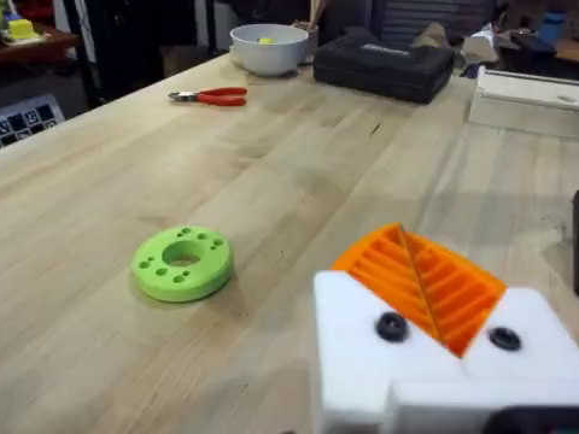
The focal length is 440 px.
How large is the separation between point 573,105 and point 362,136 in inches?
12.61

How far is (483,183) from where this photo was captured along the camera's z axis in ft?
1.84

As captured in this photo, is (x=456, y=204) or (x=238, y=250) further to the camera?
(x=456, y=204)

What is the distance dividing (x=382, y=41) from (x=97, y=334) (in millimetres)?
763

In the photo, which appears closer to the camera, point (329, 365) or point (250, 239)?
point (329, 365)

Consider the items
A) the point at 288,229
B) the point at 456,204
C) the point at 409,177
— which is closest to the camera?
the point at 288,229

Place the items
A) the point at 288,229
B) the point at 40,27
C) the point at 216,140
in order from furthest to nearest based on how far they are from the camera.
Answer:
the point at 40,27 → the point at 216,140 → the point at 288,229

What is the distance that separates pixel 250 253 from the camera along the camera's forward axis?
0.44 meters

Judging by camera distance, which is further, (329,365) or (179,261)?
(179,261)

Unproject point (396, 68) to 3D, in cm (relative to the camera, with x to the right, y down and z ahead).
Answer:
(18.4, -25.6, 75.5)

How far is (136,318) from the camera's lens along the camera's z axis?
0.36 metres

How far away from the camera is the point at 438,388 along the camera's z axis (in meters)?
0.09

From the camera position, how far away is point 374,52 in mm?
808

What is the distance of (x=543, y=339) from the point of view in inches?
4.49

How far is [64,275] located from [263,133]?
35.5cm

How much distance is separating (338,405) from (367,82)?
770 millimetres

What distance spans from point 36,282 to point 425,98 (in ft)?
2.12

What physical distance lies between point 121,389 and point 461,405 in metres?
0.29

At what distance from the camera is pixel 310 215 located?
0.49 meters

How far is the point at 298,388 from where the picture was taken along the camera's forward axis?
317mm

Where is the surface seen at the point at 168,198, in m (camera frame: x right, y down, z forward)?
(-0.141, -0.022, 0.512)

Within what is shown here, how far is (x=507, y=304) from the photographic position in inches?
5.02

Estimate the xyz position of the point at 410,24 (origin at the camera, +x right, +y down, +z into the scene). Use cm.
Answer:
(45.3, -71.8, 164.3)
